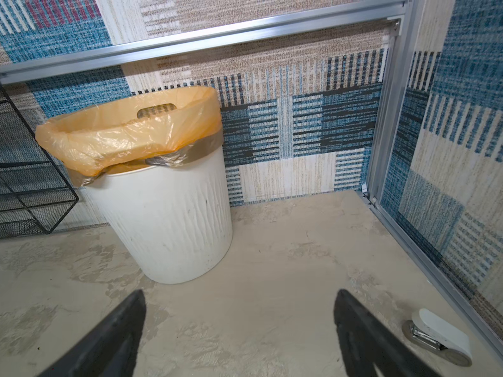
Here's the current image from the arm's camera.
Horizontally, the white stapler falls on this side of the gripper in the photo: right
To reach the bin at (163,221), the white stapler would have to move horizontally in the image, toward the left.
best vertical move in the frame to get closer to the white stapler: down
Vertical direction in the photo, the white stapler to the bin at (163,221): up.
